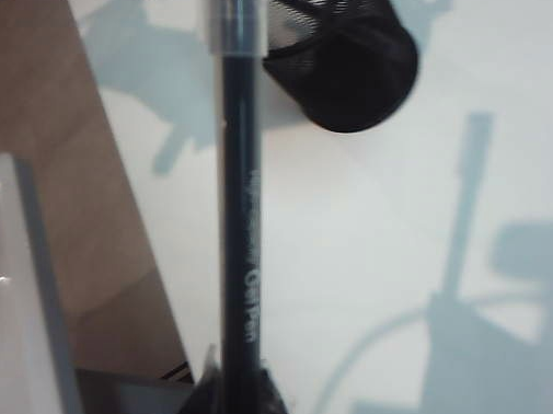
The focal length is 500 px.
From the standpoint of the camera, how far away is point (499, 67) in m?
0.279

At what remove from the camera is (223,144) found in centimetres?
8.3

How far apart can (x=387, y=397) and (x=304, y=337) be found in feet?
0.178

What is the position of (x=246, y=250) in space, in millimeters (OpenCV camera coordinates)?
(-5, 7, 87)

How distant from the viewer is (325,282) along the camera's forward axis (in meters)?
0.292

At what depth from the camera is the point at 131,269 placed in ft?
4.535

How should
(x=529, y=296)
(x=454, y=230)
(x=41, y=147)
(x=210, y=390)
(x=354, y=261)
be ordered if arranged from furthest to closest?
(x=41, y=147), (x=354, y=261), (x=454, y=230), (x=529, y=296), (x=210, y=390)

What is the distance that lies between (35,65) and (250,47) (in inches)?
82.60

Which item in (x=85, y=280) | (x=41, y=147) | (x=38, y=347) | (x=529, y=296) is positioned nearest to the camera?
(x=529, y=296)

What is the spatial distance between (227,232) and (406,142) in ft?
0.745

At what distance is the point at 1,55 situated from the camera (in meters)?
2.028

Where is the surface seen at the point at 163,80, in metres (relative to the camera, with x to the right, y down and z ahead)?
(-0.093, -0.104, 0.407)

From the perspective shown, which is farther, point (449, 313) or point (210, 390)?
point (449, 313)

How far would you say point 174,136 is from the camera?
0.383m

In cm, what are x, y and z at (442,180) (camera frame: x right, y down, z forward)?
(9.3, -1.5, 27.6)

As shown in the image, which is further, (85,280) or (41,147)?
(41,147)

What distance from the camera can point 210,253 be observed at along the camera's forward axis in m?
0.336

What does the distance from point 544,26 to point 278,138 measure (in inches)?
6.70

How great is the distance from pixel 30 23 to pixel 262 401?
7.504 ft

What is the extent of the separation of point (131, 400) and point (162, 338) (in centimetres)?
69.3

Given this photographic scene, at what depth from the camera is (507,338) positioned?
9.50 inches

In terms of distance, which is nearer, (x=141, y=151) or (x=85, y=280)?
(x=141, y=151)

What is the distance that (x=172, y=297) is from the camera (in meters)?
0.341
